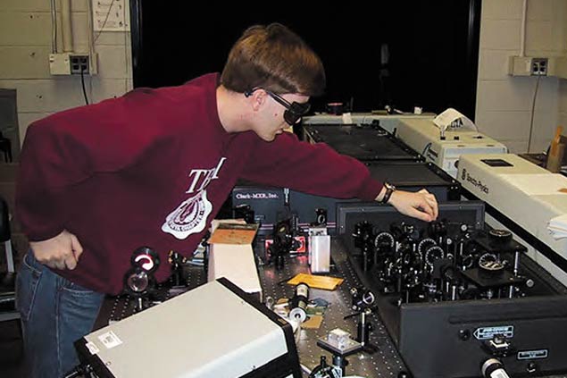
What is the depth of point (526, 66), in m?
4.660
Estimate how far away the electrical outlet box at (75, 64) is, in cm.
414.1
